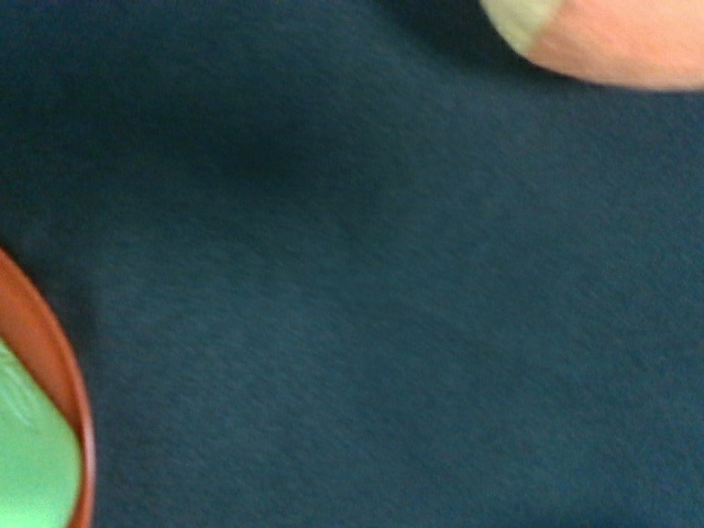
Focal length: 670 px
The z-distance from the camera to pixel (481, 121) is 218 mm.
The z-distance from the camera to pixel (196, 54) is 219 mm.
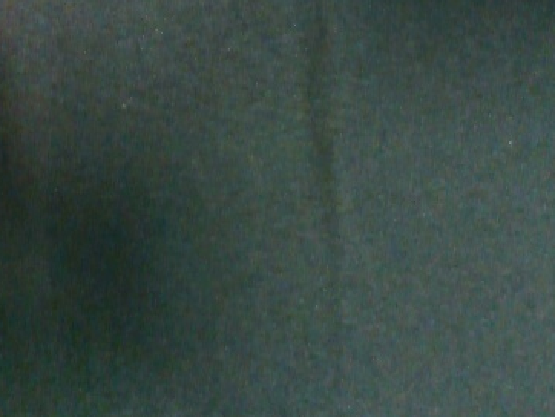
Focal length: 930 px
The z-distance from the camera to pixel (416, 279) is 229 mm.
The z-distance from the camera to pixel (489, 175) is 227 mm.
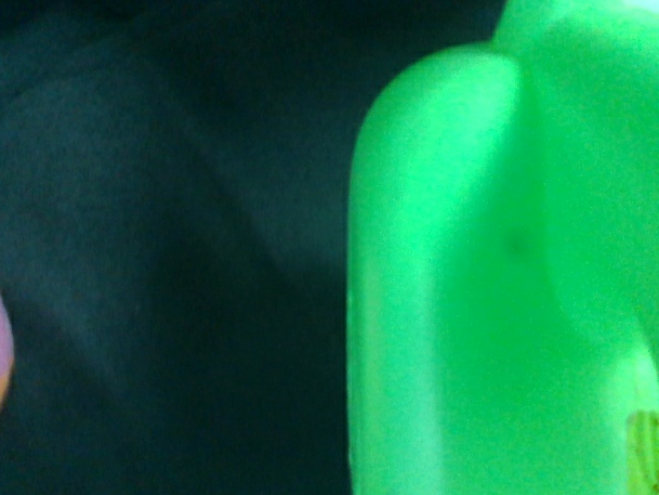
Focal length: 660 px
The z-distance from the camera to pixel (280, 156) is 241 mm.
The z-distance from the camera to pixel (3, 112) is 241 mm.
